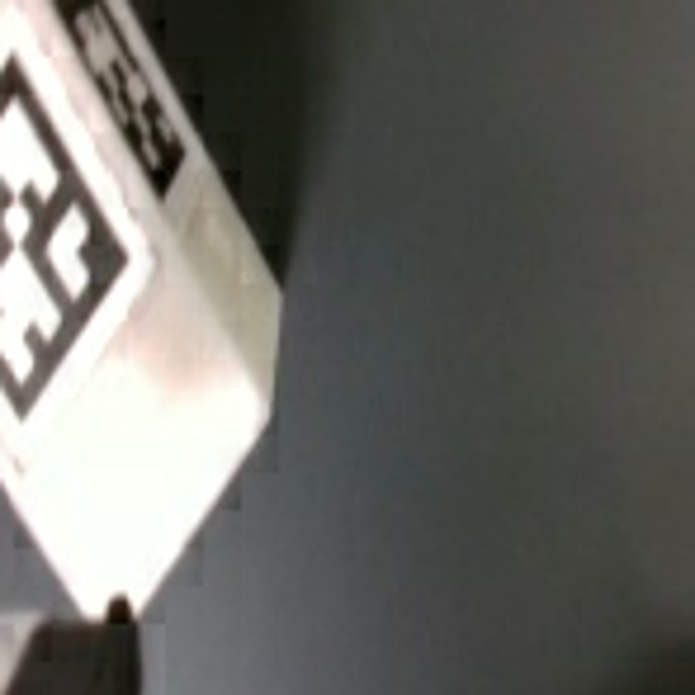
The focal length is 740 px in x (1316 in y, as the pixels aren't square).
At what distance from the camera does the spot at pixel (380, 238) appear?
approximately 0.131 meters
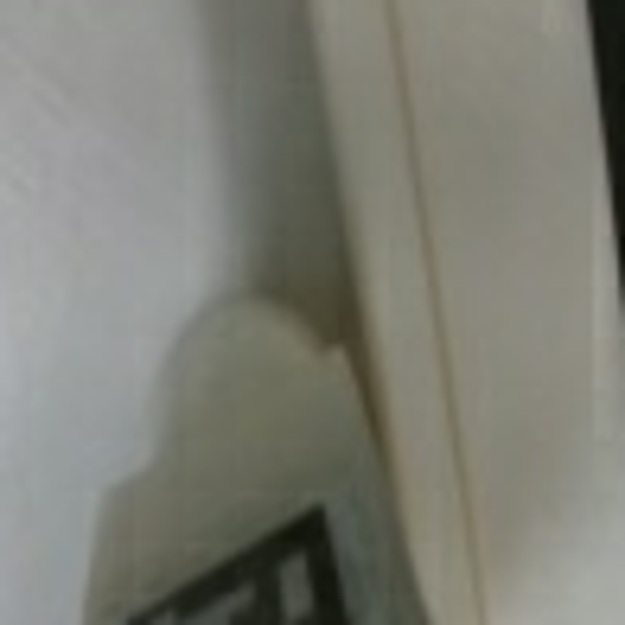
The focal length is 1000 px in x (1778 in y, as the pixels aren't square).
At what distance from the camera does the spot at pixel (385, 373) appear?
approximately 0.120 meters
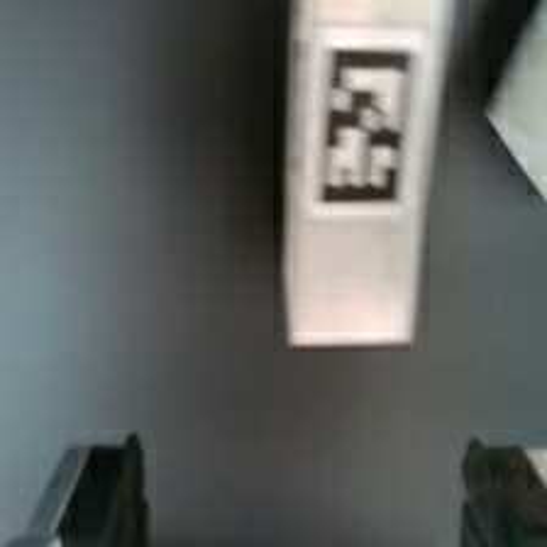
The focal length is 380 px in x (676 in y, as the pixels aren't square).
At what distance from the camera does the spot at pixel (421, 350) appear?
approximately 0.137 meters
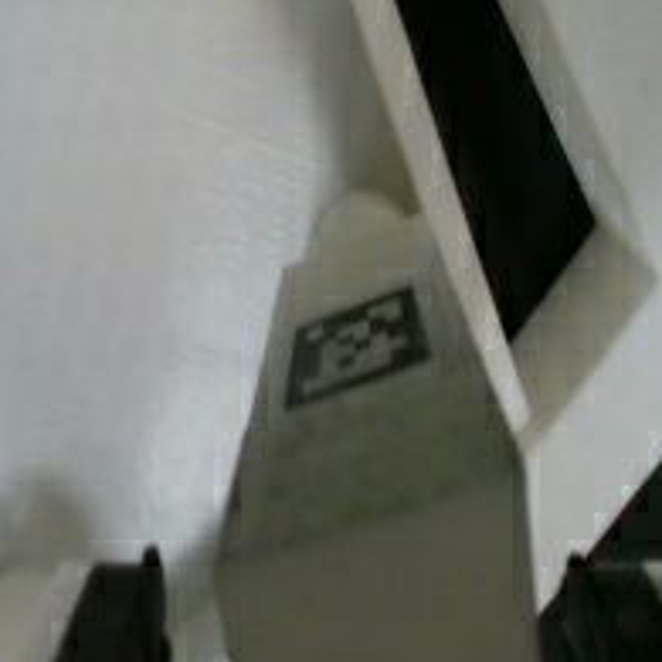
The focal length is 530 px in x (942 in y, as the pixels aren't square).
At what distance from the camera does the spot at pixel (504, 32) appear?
approximately 0.128 meters
